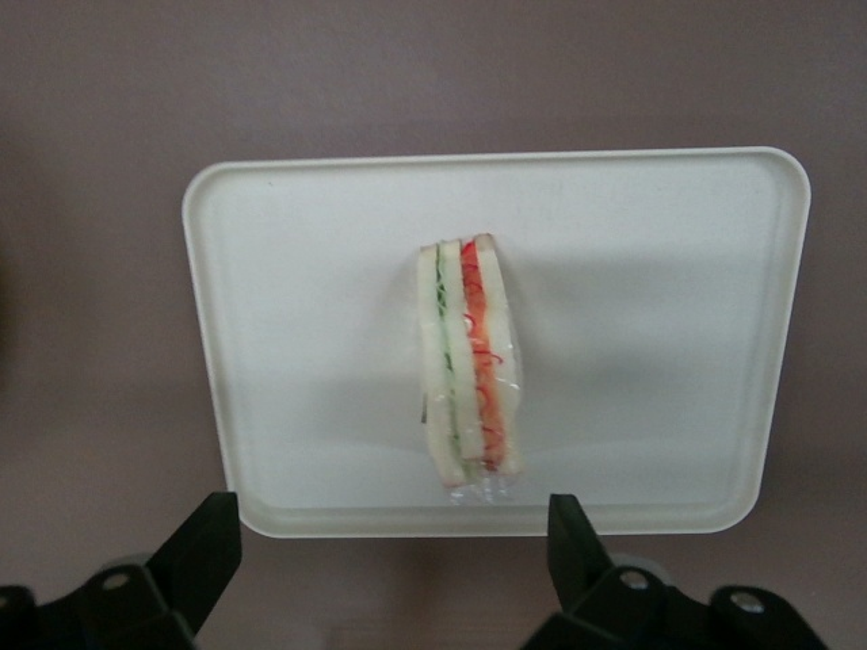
How wide is the sandwich where the fingers would close on it in centimeters? No need to be exact. Just the number.

5

